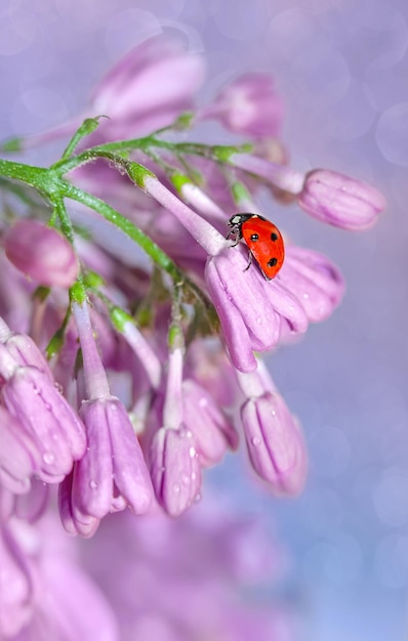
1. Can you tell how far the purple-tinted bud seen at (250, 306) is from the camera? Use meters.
0.131 m
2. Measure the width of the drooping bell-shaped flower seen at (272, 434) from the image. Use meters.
0.005 m
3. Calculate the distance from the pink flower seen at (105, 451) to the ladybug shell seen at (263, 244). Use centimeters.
2.1 cm
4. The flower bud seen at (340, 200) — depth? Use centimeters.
14.7 cm
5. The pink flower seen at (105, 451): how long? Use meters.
0.019 m
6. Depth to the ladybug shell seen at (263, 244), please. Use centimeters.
13.3 cm
